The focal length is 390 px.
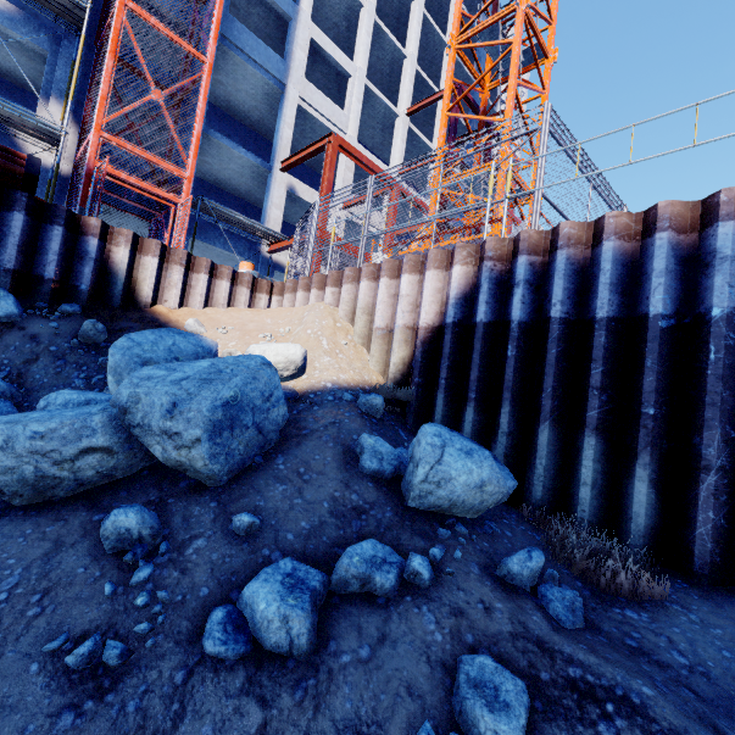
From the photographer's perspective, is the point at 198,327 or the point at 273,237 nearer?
the point at 198,327

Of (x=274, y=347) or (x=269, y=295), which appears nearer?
(x=274, y=347)

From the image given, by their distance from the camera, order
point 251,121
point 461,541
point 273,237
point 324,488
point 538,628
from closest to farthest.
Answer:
point 538,628 < point 461,541 < point 324,488 < point 273,237 < point 251,121

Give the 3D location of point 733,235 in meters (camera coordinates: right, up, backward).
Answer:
(3.53, 1.27, -3.79)

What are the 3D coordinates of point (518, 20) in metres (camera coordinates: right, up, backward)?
(4.46, 10.24, -11.67)

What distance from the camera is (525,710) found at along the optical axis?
202 centimetres

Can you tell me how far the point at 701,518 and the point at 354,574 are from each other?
3.32 metres

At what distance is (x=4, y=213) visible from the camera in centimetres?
612

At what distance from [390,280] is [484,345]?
2.28 metres

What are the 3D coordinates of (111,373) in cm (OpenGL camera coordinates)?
(-312, -8, -475)

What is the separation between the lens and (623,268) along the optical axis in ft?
14.6

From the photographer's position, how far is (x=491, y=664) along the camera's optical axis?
2.22 meters

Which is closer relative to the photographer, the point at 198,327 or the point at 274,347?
the point at 274,347

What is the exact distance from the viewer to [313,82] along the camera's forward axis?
23149 mm

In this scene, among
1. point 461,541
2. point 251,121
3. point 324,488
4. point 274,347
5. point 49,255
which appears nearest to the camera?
point 461,541

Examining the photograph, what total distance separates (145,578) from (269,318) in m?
6.20

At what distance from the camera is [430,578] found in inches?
109

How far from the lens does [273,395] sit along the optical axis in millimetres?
4170

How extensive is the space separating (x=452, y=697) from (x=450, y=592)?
65 cm

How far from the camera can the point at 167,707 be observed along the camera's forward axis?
2030 mm

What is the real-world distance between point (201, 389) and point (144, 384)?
51cm

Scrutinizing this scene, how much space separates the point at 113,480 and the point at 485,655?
3.31m

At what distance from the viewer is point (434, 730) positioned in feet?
6.58
